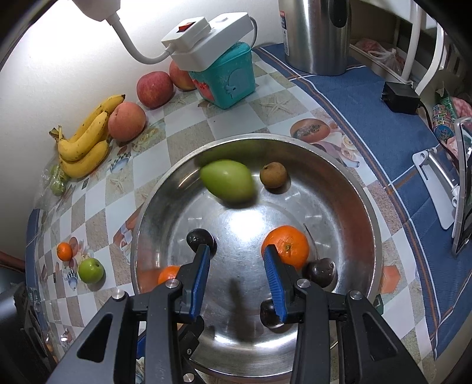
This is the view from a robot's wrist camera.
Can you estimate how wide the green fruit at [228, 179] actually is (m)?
Approximately 0.046 metres.

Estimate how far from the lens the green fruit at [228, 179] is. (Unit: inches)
Somewhere near 6.6 inches.

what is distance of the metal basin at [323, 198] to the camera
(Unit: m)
Estimated at 0.164 metres.

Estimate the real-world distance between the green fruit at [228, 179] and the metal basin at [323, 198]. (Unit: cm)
The distance is about 9.5 centimetres.

